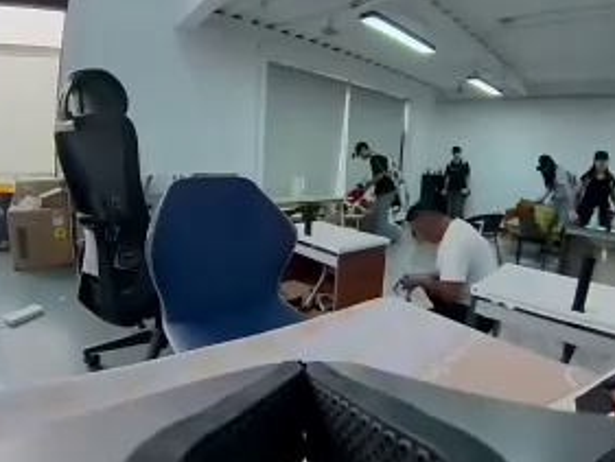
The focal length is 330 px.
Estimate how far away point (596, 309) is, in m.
0.81
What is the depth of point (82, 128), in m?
0.90
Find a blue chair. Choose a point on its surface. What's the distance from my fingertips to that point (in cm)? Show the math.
Where the fingertips would meet: at (322, 356), depth: about 11.0 cm
Blue chair: at (222, 259), depth: about 93.3 cm
Ahead = object depth - fingertip depth = 93.3 - 11.0 = 82.3 cm
Right of the fingertips: about -23.3 cm
Down from the fingertips: about 10.6 cm
Total distance = sqrt(ahead^2 + right^2 + down^2) = sqrt(82.3^2 + (-23.3)^2 + 10.6^2) = 86.2 cm
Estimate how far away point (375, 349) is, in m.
0.37
